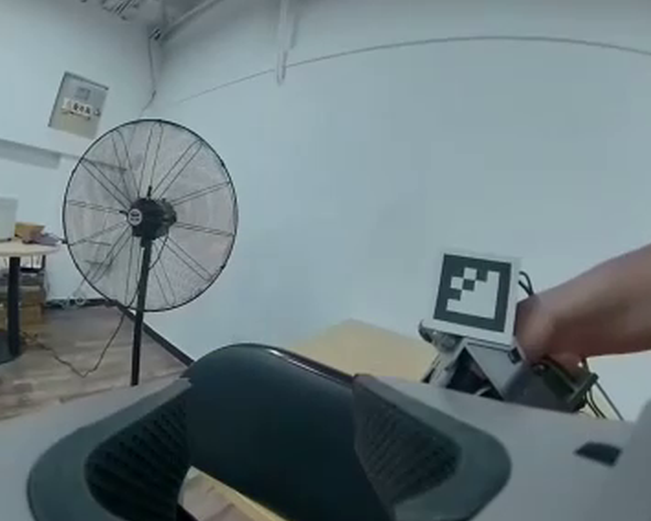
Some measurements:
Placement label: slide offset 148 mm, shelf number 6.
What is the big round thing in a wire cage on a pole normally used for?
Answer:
It is used to blow air around and keep people cool.
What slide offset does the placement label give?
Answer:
The slide offset is 148 mm.
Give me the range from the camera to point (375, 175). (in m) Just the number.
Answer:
1.3
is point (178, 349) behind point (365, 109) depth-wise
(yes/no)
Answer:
yes
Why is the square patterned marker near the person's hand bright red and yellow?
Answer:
It isn't; it's black and white.
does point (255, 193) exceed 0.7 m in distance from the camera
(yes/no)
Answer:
yes
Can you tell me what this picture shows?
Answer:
It shows a room with pale walls, a large standing fan on the left, and a person's arm reaching in from the right to hold a device with a square patterned marker on it.
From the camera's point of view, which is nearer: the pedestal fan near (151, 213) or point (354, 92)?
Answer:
pedestal fan near (151, 213)
